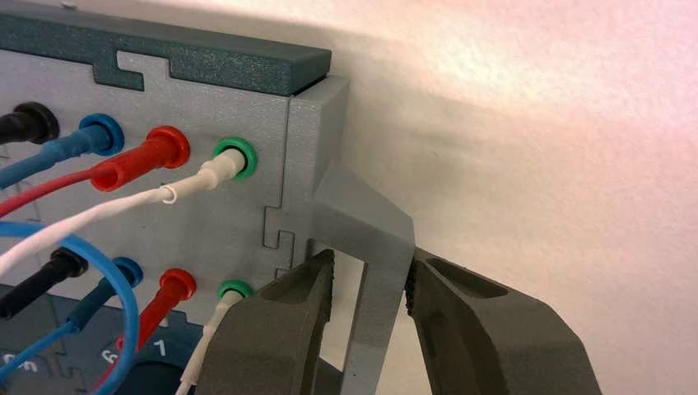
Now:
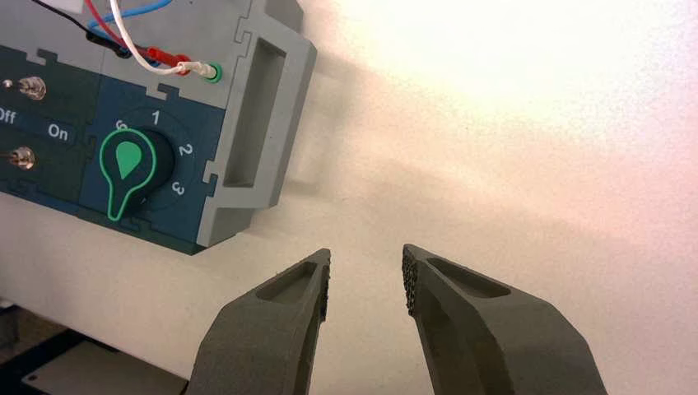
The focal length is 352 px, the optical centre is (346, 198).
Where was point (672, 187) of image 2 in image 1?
out of view
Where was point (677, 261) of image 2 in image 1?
out of view
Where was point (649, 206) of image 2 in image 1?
out of view
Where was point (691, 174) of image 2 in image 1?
out of view
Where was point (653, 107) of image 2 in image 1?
out of view
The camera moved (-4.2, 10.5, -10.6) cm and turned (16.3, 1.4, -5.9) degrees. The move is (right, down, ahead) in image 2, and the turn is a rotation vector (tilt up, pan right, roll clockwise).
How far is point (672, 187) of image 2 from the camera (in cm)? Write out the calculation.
In image 1: out of view, so can't triangulate
Depth by eye ≈ 28.9 cm
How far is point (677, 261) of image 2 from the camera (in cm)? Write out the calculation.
In image 1: out of view, so can't triangulate
Depth by eye ≈ 29.5 cm
